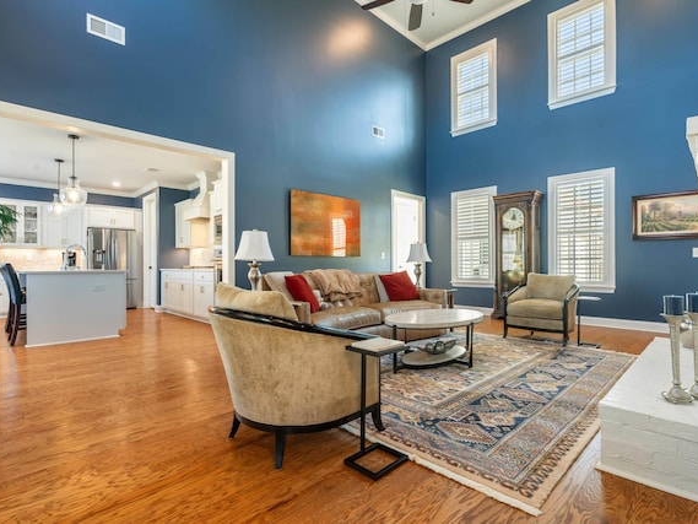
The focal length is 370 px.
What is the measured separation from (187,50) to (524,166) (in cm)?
530

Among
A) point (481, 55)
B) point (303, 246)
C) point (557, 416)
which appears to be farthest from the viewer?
point (481, 55)

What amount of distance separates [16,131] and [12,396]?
395 centimetres

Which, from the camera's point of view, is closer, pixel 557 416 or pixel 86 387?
pixel 557 416

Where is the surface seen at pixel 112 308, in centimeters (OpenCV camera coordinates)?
(-322, 63, 501)

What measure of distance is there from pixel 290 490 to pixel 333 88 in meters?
5.73

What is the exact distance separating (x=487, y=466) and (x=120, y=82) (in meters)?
4.61

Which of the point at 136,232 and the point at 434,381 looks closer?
the point at 434,381

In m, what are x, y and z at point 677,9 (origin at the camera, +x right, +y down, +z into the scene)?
(4.31, -3.32, 5.00)

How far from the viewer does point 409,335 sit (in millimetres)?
4219

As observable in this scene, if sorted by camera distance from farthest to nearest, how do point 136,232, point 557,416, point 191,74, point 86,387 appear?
point 136,232 > point 191,74 > point 86,387 > point 557,416

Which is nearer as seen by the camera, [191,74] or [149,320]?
[191,74]

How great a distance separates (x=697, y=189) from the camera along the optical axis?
15.7 feet

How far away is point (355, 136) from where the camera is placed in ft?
20.6

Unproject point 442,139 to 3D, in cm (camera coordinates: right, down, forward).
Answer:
(184, -243, 744)

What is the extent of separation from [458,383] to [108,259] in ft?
25.9

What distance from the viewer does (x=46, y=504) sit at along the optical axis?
147 centimetres

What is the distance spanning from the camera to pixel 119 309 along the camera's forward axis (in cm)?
508

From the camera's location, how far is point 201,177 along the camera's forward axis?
279 inches

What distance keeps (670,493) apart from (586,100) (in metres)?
5.82

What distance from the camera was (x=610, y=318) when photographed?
549 centimetres

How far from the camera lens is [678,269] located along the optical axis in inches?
195

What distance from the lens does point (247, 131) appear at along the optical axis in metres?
4.91
